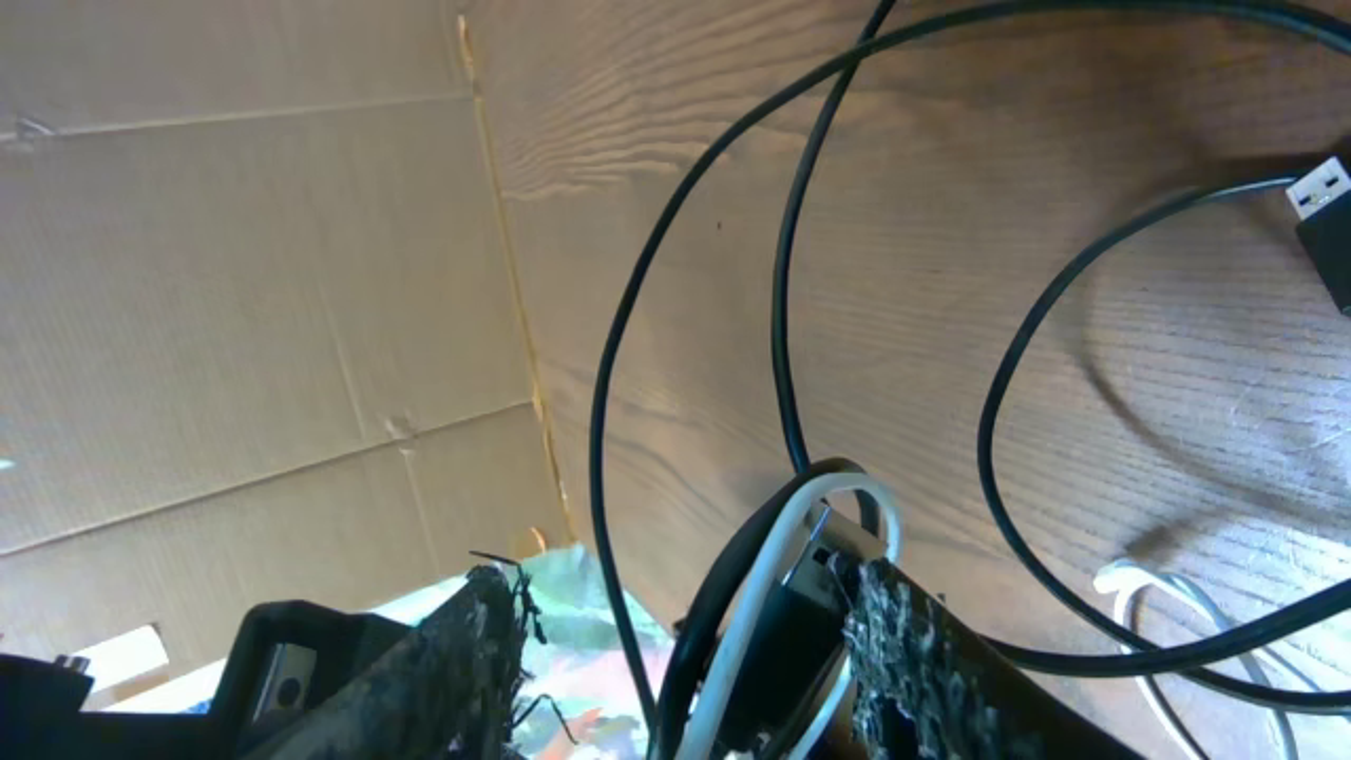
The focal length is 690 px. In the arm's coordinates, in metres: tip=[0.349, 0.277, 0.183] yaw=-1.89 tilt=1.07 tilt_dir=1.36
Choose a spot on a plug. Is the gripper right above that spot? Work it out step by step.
Plug: pixel (1330, 245)
Going straight down, the gripper lands at: (1326, 335)
Gap right in the picture ≈ -0.007 m
Gap up in the picture ≈ 0.022 m
Picture right, in the arm's axes = (cos(yaw), sin(yaw)) = (cos(-1.89), sin(-1.89)) = (-0.314, -0.949)
Picture up, in the arm's axes = (-sin(yaw), cos(yaw)) = (0.949, -0.314)
Move = gap right × picture right + gap up × picture up = -0.007 × (-0.314, -0.949) + 0.022 × (0.949, -0.314) = (0.023, 0.000) m
Goal = tip + move = (0.349, 0.277) + (0.023, 0.000) = (0.372, 0.277) m
Length of the move = √(0.023² + 0.000²) = 0.023 m
Lined up (within 0.02 m)? 0.023 ≥ 0.02, so no
